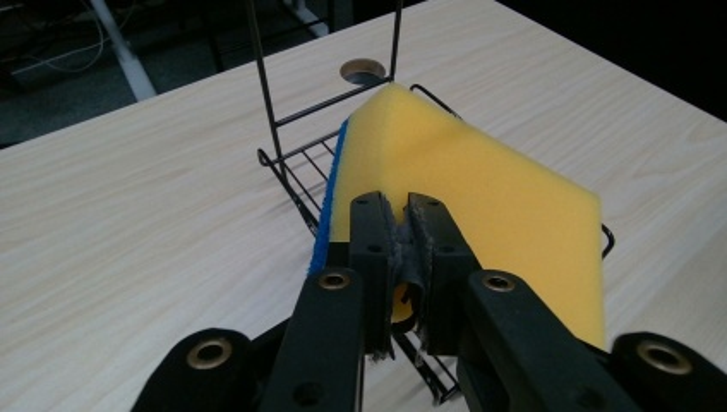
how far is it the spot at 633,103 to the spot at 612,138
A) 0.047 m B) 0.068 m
B) 0.068 m
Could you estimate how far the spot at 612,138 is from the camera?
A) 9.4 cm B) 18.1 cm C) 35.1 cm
C) 35.1 cm
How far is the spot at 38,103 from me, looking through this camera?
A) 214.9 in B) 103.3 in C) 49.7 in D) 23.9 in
C) 49.7 in
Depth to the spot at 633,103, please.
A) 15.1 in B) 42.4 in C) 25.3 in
A) 15.1 in
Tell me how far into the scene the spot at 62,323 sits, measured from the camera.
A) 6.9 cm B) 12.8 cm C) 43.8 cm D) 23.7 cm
D) 23.7 cm
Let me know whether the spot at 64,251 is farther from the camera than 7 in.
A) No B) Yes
B) Yes
